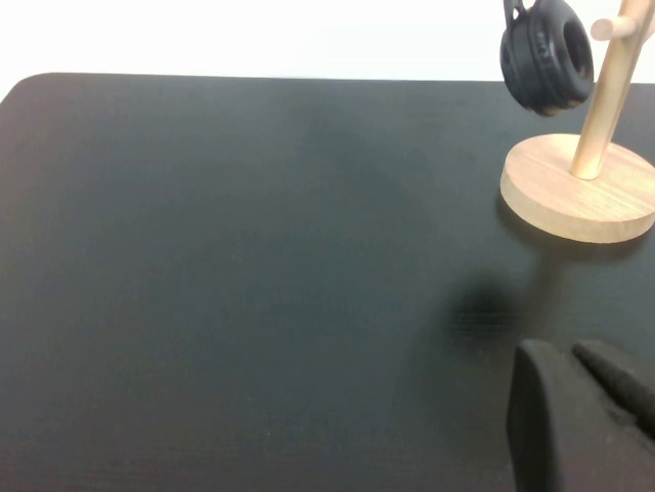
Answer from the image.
depth at the point at (279, 264) ... 0.416 m
the point at (132, 339) distance from viewpoint ... 0.366 m
est. distance the point at (620, 371) to the point at (508, 301) ... 0.292 m
the point at (311, 153) vs the point at (620, 371) nearer ... the point at (620, 371)
range to the point at (508, 301) ... 0.384 m
the point at (156, 211) depth value ... 0.469 m
the point at (570, 191) depth ... 0.459 m
